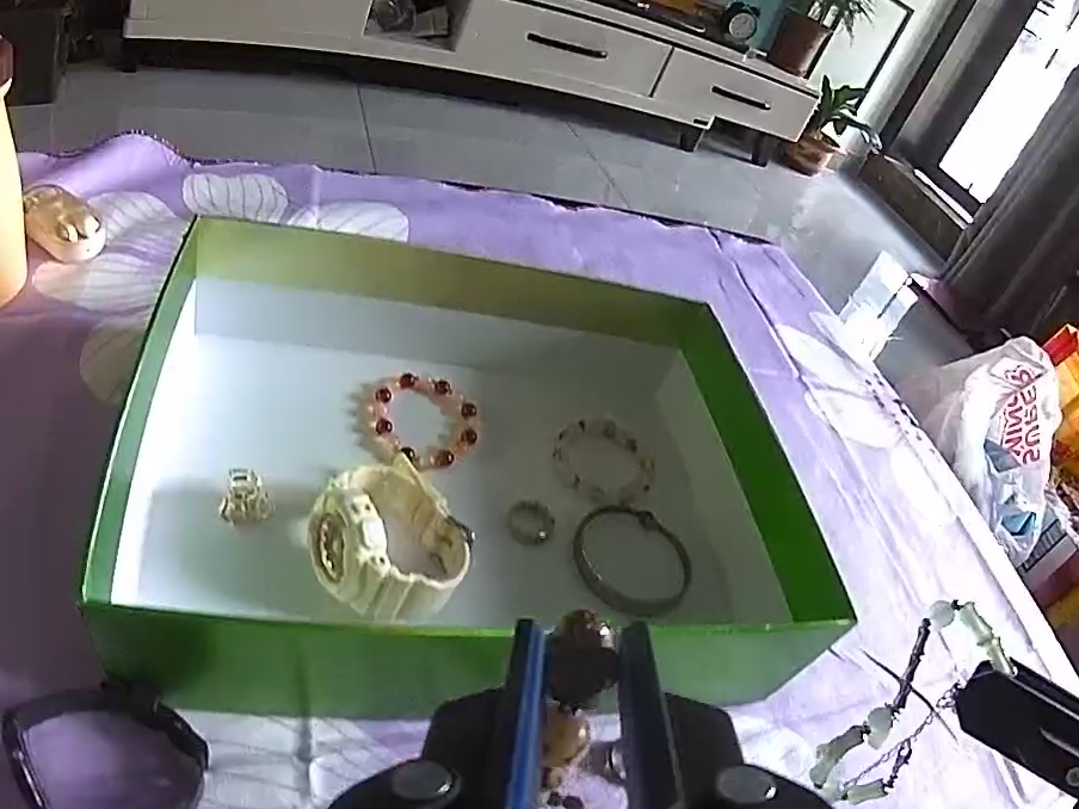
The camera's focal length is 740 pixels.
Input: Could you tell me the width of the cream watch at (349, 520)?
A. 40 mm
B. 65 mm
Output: B
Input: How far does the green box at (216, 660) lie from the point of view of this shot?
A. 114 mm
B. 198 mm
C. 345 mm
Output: B
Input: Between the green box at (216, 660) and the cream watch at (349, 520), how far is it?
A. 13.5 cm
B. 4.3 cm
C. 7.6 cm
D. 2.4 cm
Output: C
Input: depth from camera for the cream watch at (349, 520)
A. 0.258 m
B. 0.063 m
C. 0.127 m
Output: A
